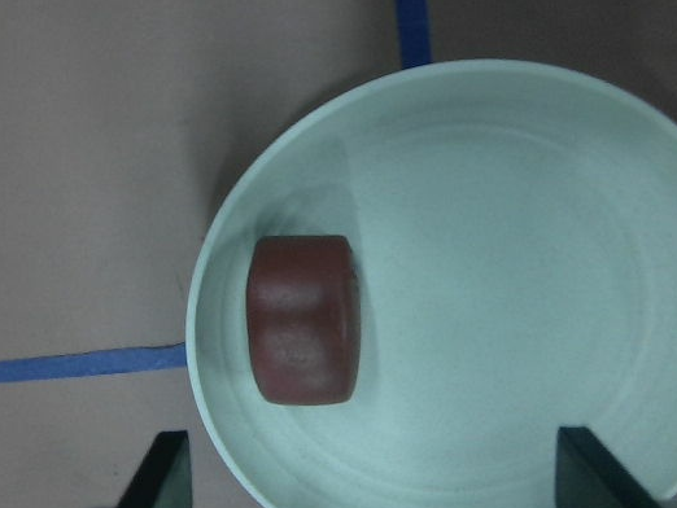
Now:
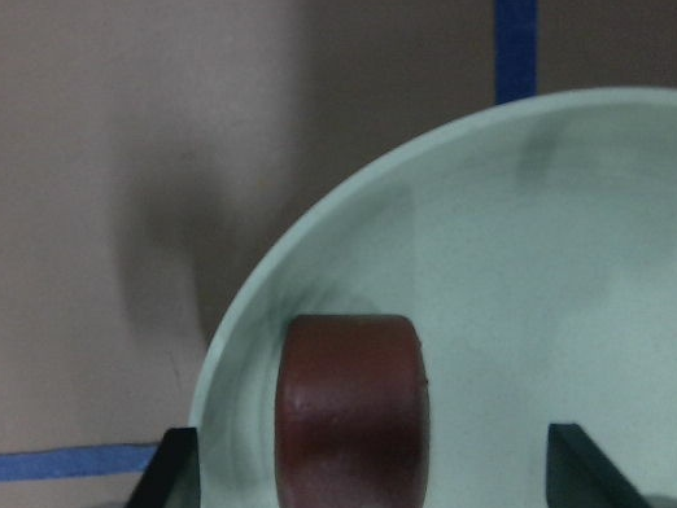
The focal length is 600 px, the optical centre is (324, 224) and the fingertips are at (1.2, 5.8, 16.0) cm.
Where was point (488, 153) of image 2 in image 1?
[396, 111]
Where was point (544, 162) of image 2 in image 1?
[439, 118]
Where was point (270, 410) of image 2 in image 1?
[243, 305]
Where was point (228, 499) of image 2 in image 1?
[220, 380]
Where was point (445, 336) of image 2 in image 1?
[378, 254]
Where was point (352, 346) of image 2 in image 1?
[299, 254]
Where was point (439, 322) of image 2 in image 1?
[373, 243]
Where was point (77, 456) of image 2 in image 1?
[107, 357]
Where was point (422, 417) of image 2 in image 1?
[350, 303]
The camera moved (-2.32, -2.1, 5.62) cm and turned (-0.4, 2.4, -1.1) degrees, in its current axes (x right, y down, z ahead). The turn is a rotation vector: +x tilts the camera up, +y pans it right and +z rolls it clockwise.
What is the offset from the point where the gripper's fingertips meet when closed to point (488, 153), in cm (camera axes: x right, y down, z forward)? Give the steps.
Match in image 1: (396, 111)
Lens distortion: small
Without the rotation = (396, 111) rotated by (0.4, -2.4, 1.1) degrees = (373, 108)
Shift in x = 373 - 488 = -115 px
Pixels from centre = 373 - 324 = 49 px
Depth = (focal length * move right - pixels from centre * move ahead) / shift = (600 * (-2.32) - 49 * 5.62) / (-115) = (-1392 - 275.38) / (-115) = -1667.38 / (-115) = 14.5 cm
Right of the camera = (x - centre x) * depth / focal length = (488 - 324) * 14.5 / 600 = 4.0 cm
Down from the camera = (y - centre y) * depth / focal length = (153 - 224) * 14.5 / 600 = -1.7 cm
From the fingertips = (right, down, depth) - fingertips = (4.0, -1.7, 14.5) - (1.2, 5.8, 16.0) = (2.8, -7.5, -1.5) cm
Is that point where the fingertips would close? no
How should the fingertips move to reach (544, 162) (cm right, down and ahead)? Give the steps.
Match in image 1: (439, 118)
Lens distortion: small
Without the rotation = (439, 118) rotated by (0.4, -2.4, 1.1) degrees = (415, 116)
Shift in x = 415 - 544 = -129 px
Pixels from centre = 415 - 324 = 91 px
Depth = (focal length * move right - pixels from centre * move ahead) / shift = (600 * (-2.32) - 91 * 5.62) / (-129) = (-1392 - 511.42) / (-129) = -1903.42 / (-129) = 14.8 cm
Right of the camera = (x - centre x) * depth / focal length = (544 - 324) * 14.8 / 600 = 5.4 cm
Down from the camera = (y - centre y) * depth / focal length = (162 - 224) * 14.8 / 600 = -1.5 cm
From the fingertips = (right, down, depth) - fingertips = (5.4, -1.5, 14.8) - (1.2, 5.8, 16.0) = (4.2, -7.3, -1.2) cm
Is that point where the fingertips would close? no
